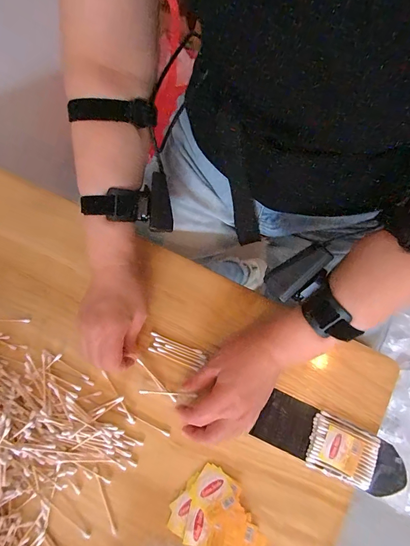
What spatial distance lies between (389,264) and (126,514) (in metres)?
0.390

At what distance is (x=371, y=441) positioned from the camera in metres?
0.372

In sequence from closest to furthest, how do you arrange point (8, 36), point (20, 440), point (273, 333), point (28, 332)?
point (273, 333)
point (20, 440)
point (28, 332)
point (8, 36)

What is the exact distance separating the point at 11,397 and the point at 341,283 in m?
0.399

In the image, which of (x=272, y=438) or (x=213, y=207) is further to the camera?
(x=213, y=207)

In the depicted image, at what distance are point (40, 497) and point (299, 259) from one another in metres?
0.392

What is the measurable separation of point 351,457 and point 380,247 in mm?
248

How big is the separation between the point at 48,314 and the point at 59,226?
129 mm

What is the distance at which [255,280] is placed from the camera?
34.07 inches

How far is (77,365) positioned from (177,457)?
0.167 m

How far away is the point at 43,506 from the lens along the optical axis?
36.5 centimetres

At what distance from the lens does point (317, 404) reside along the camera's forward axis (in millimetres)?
389

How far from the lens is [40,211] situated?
0.491m

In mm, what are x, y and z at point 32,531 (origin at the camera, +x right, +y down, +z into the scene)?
(-193, 288, 363)

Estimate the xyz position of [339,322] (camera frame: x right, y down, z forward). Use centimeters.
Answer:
(12.9, 4.7, 31.0)

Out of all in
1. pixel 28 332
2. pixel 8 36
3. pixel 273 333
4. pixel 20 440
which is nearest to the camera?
pixel 273 333

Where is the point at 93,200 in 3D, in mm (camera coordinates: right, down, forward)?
(-123, -80, 358)

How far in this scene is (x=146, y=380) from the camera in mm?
403

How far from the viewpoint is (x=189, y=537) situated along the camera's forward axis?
0.350 m

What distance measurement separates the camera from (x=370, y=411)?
0.379m

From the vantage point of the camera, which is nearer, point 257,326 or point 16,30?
point 257,326

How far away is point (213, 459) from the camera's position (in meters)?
0.382

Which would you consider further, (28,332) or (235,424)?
(28,332)
